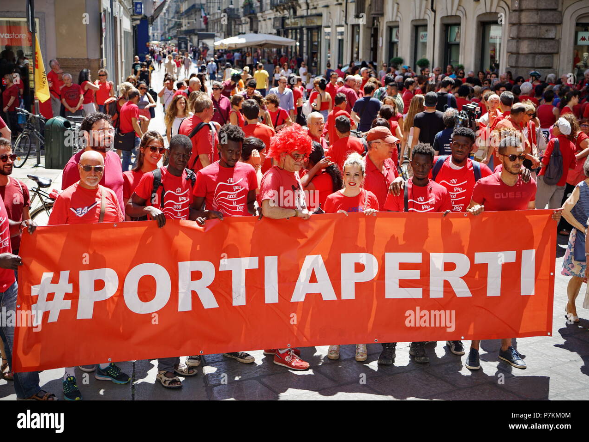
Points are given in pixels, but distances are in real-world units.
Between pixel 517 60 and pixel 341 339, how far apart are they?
19.6 m

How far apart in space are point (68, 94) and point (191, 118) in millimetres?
9243

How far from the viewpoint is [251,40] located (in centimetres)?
3434

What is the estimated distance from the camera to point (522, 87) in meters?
16.9

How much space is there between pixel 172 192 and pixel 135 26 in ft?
162

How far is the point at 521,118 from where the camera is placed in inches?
371

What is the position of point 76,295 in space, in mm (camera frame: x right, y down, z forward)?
(-1581, 540, 5058)

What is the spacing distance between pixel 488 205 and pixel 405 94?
10290mm

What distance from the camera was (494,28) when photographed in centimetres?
2525

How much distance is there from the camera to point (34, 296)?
494 cm

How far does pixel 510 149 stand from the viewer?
579 cm

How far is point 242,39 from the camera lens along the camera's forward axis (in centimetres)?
3431

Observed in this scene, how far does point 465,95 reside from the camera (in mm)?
14745

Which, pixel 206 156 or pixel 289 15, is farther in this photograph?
pixel 289 15

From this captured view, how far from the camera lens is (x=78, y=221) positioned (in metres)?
5.14

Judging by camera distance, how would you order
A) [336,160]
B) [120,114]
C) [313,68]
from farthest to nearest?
1. [313,68]
2. [120,114]
3. [336,160]

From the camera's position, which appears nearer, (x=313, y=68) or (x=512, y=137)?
(x=512, y=137)

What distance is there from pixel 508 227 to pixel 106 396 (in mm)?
3444

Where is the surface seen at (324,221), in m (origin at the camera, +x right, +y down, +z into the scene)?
(0.24, 0.00, 5.56)

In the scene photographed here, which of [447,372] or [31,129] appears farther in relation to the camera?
[31,129]

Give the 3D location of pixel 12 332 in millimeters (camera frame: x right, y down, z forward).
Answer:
(-2026, 803, 5006)

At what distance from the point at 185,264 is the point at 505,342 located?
9.18 ft
